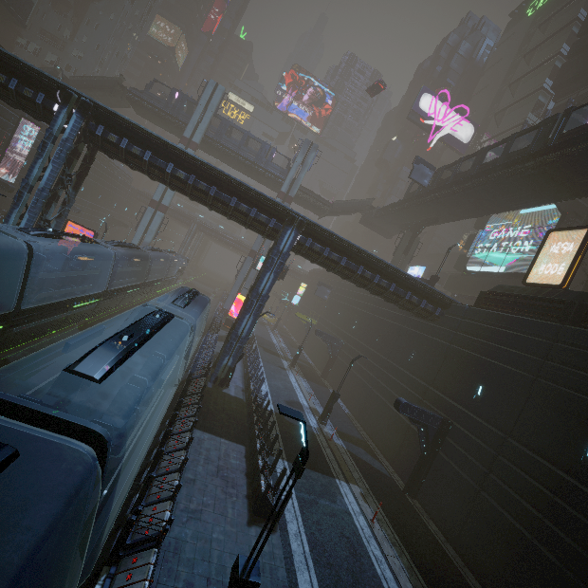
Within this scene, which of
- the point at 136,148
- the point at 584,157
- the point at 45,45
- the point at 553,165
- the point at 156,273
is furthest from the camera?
the point at 45,45

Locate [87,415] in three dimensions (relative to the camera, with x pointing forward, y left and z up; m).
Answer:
(6.98, 4.74, -2.80)

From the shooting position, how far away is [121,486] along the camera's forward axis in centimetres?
682

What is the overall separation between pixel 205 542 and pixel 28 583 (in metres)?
6.10

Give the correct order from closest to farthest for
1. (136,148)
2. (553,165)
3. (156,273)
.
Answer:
(136,148), (553,165), (156,273)

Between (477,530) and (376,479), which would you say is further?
(376,479)

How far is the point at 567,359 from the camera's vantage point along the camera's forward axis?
1362 centimetres

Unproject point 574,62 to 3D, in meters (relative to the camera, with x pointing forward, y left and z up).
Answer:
(36.86, -34.14, 28.26)

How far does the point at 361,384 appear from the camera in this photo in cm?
2786

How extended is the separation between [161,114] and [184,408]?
39.9m

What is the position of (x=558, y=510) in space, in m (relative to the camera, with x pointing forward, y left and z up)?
(11.66, -10.13, -8.30)

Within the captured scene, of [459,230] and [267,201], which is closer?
[267,201]

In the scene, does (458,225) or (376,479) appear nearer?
(376,479)

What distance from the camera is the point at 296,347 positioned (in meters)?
46.2

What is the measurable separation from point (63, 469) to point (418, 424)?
1751 cm

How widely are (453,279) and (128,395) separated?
4082cm

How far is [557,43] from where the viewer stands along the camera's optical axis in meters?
49.7

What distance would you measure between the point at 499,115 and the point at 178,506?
73166 millimetres

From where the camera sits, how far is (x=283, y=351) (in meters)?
39.0

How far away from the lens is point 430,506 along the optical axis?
16.7m

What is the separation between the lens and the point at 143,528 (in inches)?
312

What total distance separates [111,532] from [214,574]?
9.88 ft

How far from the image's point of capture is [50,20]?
54.7 meters
